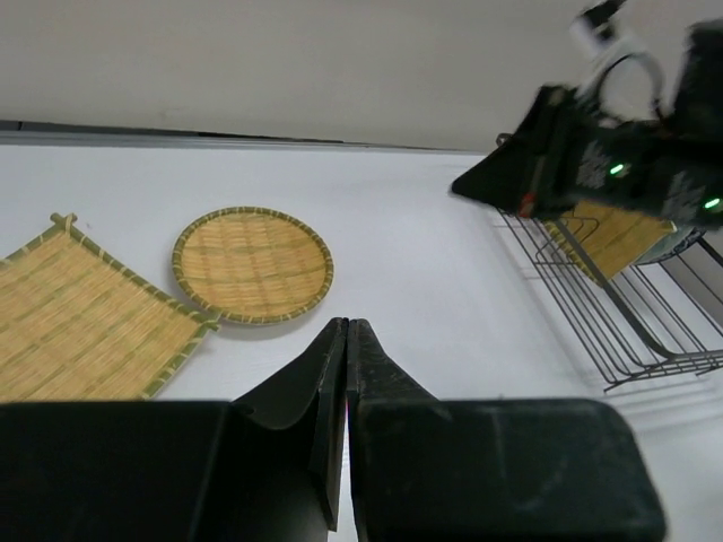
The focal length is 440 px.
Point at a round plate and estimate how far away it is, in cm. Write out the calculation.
Position in the image: (252, 264)
Endpoints: (173, 265), (332, 265)
Size in the image = 332 - 173 = 159 px
Real size ~ 17.5 cm
Depth = focal length * real size / size in the image = 440 * 17.5 / 159 = 48.4 cm
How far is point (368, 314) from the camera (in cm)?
51.6
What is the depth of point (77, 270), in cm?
44.3
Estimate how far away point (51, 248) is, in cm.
44.7
